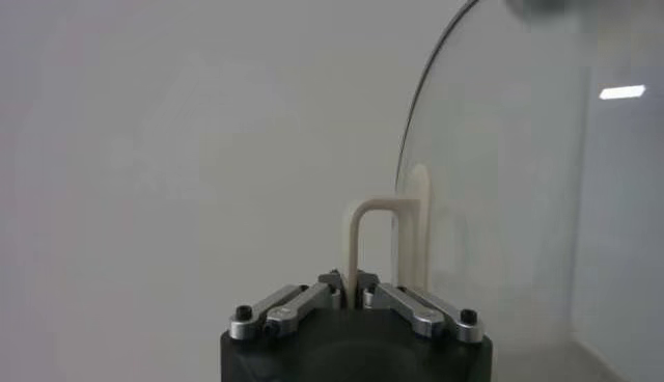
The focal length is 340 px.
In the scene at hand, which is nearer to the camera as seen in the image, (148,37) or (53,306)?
(148,37)

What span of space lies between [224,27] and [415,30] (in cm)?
29.2

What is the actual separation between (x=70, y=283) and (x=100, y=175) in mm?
230

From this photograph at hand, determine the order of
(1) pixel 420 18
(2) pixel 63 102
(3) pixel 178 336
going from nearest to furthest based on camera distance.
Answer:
(1) pixel 420 18, (2) pixel 63 102, (3) pixel 178 336

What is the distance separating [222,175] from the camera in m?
0.58

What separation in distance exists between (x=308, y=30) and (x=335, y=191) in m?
0.25

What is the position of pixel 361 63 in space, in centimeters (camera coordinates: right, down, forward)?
(4.2, -19.6, 52.0)

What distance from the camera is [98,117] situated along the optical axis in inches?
22.67

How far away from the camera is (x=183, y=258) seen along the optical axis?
0.62 m

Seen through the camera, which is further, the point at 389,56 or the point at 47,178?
the point at 47,178

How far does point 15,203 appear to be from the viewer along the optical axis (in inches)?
24.57

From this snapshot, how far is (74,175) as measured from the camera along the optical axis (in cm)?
60.3

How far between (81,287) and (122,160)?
27.1cm

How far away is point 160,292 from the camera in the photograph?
0.64 meters

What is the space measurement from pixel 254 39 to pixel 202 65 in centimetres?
9.4

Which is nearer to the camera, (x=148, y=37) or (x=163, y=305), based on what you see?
(x=148, y=37)

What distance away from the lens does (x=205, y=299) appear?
629mm

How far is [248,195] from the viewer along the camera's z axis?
1.906ft

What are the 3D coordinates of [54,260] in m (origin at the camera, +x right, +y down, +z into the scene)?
(-0.529, 0.128, 0.640)

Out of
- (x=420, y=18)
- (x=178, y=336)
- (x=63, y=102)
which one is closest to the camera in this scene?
(x=420, y=18)

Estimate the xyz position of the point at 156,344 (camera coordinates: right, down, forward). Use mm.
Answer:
(-346, 295, 659)

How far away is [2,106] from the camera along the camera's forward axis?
591 mm

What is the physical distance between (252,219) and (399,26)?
0.39 meters
